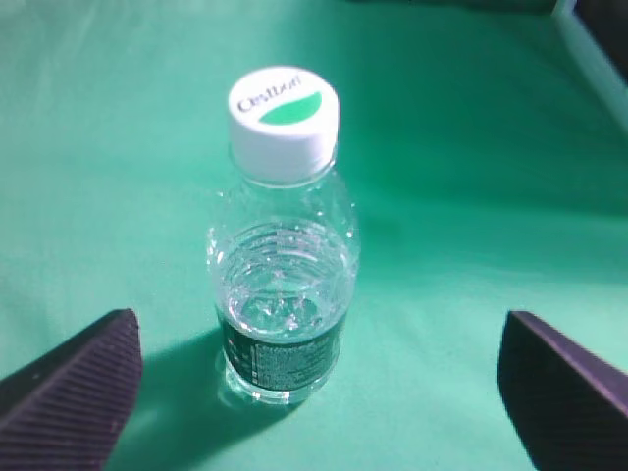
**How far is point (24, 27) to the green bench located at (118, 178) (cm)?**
24.6 centimeters

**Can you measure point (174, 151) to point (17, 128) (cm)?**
12.8 centimeters

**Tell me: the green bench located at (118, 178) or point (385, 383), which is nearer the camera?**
point (385, 383)

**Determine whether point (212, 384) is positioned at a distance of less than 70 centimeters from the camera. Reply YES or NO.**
YES

